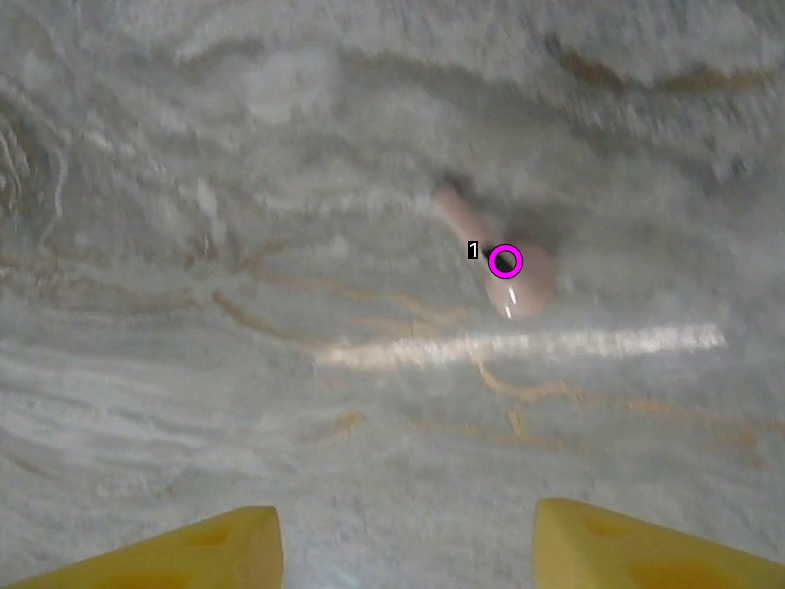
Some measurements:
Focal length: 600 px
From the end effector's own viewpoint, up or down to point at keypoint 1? up
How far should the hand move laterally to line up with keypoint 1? right by 2.0cm
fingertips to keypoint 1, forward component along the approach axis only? 4.3cm
